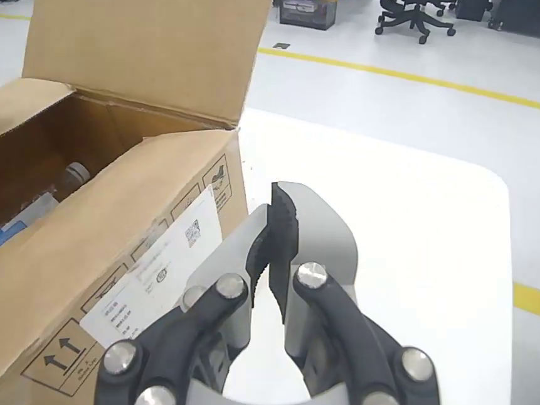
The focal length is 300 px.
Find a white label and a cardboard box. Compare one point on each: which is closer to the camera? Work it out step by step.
White label: at (153, 286), depth ≈ 21.1 cm
Cardboard box: at (133, 80), depth ≈ 28.4 cm
Comparison: 21.1 < 28.4
Closer to the camera: white label
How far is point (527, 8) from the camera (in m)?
2.373
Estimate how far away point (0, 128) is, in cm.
26.0
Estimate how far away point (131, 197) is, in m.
0.213
